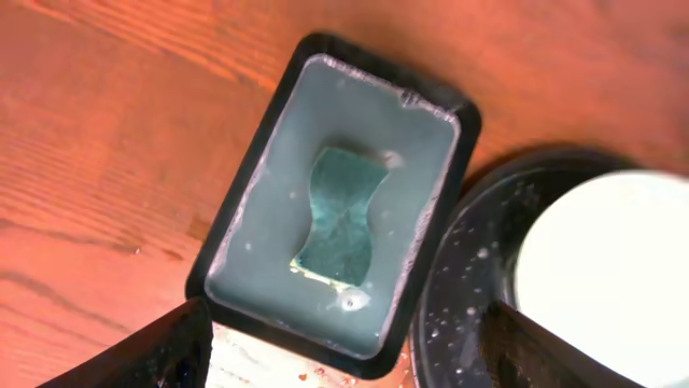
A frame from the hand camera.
Q: Is the gap between the fingertips and the dark teal wavy-edged sponge at (343, 216) smaller than 50 centimetres? (Y/N)
A: Y
